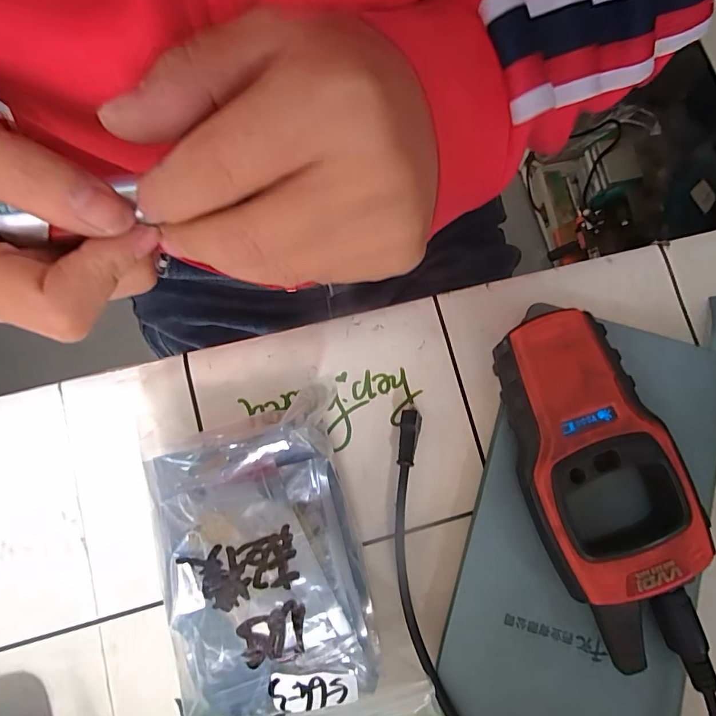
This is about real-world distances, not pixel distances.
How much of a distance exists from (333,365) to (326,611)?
0.340ft

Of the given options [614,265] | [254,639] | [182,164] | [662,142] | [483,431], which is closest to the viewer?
[182,164]

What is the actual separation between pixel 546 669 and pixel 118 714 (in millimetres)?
171

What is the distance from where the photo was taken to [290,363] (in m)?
0.206

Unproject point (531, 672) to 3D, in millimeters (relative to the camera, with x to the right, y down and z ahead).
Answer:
(68, 124, 155)

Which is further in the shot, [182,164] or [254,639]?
[254,639]

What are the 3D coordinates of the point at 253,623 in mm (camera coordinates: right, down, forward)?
(-35, 91, 143)

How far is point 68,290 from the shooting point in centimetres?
14.1

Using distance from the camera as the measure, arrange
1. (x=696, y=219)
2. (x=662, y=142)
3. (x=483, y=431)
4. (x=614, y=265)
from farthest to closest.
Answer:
(x=662, y=142), (x=696, y=219), (x=614, y=265), (x=483, y=431)

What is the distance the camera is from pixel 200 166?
12.0cm

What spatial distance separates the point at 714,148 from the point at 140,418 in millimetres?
957

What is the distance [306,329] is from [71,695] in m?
0.178

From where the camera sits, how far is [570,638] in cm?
15.6

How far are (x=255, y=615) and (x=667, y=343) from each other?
0.206m

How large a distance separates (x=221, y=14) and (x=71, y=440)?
0.173 meters

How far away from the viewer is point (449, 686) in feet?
0.502

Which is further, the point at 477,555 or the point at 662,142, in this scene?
the point at 662,142

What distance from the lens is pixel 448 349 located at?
207 millimetres

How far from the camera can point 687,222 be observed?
0.811 m

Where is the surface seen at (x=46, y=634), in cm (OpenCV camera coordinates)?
(-12.6, 11.3, 17.9)

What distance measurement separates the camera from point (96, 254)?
14.7cm

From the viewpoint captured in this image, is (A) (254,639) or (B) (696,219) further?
(B) (696,219)

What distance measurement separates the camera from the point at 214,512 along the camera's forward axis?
150mm
